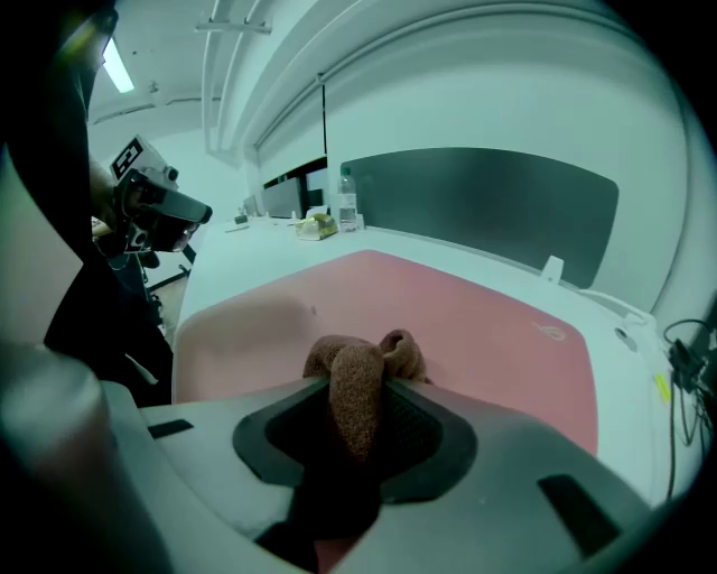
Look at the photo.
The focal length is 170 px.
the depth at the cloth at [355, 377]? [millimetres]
I'd estimate 90 millimetres.

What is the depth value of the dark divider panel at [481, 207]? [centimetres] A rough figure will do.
Depth: 32 centimetres.

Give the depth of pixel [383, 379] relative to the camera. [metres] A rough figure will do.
It's roughly 0.10 metres from the lens.

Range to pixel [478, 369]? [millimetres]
That's 127 millimetres.

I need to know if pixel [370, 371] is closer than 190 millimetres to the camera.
Yes

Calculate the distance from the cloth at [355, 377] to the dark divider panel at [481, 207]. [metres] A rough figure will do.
Straight line: 0.44 metres.

